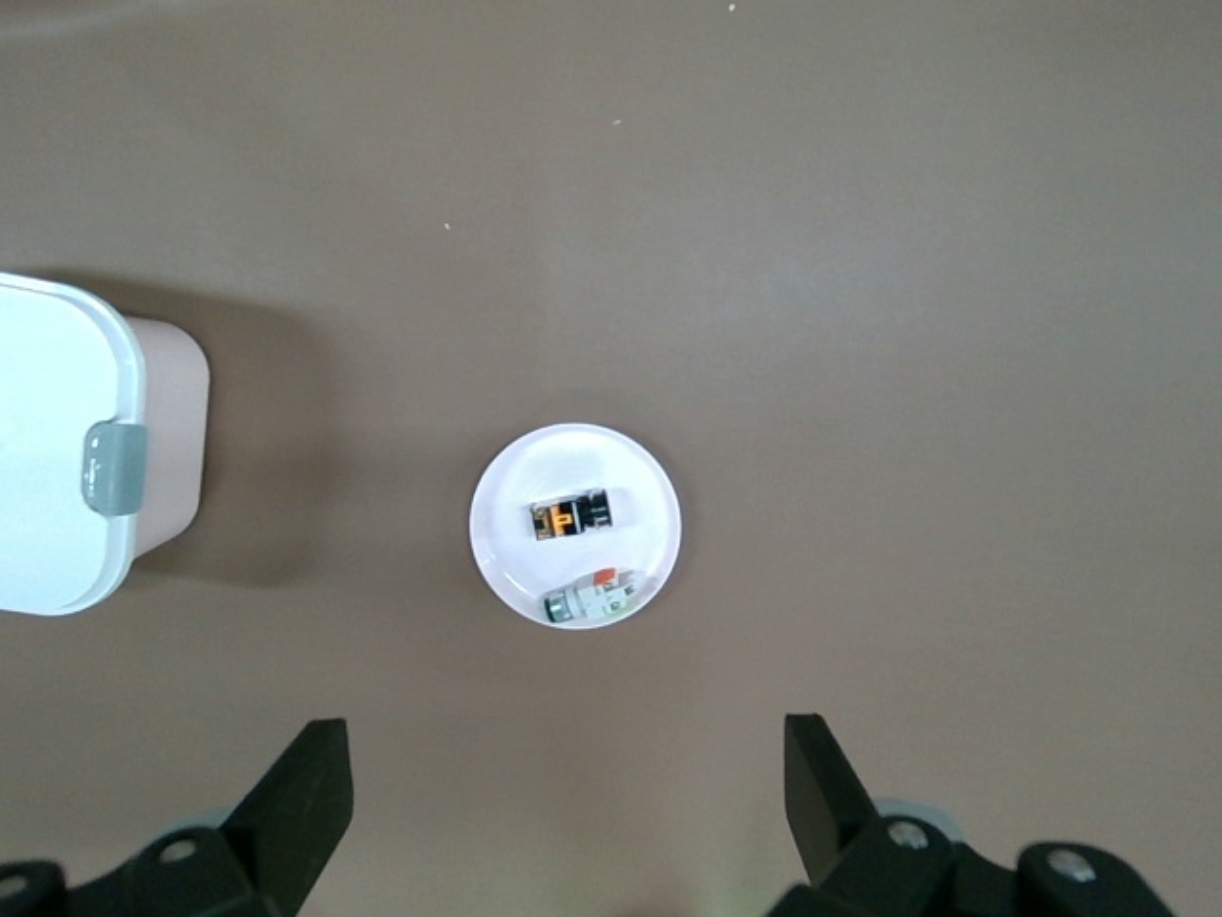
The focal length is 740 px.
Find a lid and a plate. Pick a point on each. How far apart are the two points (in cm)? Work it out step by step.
Lid: at (73, 440), depth ≈ 50.8 cm
Plate: at (566, 459), depth ≈ 64.8 cm
Offset in the image plane ≈ 33.3 cm
Depth offset = 64.8 − 50.8 = 14.0 cm
Straight-line distance = √(offset in the image plane² + depth offset²) = √(33.3² + 14.0²) = 36.1 cm
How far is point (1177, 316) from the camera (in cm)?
62.1
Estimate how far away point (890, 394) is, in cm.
63.9
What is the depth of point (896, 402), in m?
0.640
